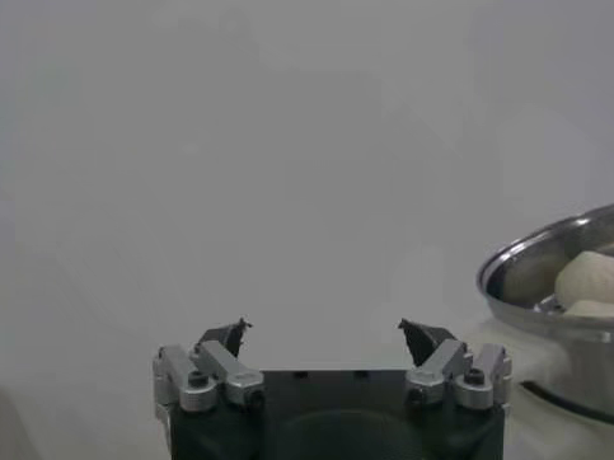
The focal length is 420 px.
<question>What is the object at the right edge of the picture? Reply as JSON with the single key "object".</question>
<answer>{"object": "round metal pot or pan"}</answer>
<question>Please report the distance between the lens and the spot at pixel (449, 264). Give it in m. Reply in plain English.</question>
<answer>The camera is 0.648 metres from the spot at pixel (449, 264).</answer>
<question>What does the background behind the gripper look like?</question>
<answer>It is a plain, pale grey surface with faint smudges and nothing on it.</answer>
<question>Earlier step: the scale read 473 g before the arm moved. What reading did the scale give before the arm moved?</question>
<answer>473 g</answer>
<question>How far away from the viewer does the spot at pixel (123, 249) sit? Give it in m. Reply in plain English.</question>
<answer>About 0.626 metres.</answer>
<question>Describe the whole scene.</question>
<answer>A black and silver two-fingered gripper sits at the bottom of the view with its jaws apart and nothing between them. At the right, partly cut off, is a shiny round metal vessel holding pale, rounded items. The rest of the view is mostly a plain grey surface.</answer>
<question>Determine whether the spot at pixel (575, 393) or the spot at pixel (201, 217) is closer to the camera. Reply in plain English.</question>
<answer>The spot at pixel (575, 393), I think.</answer>
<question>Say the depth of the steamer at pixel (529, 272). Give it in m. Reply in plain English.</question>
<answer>Depth: 0.441 metres.</answer>
